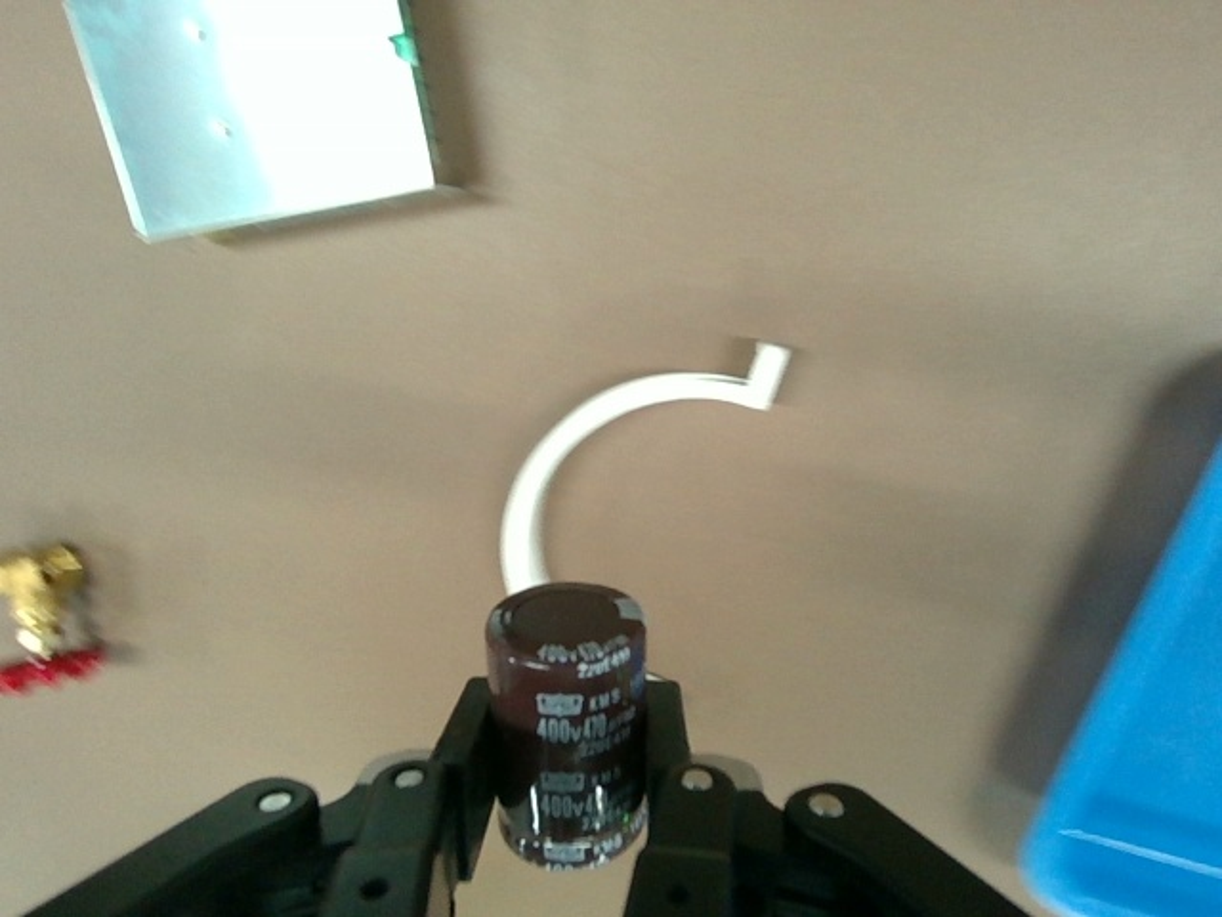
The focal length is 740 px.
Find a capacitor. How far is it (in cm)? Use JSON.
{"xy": [566, 640], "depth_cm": 12.8}
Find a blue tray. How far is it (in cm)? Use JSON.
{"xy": [1127, 831], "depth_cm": 34.7}
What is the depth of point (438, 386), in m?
0.34
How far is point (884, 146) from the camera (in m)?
0.28
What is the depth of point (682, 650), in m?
0.36
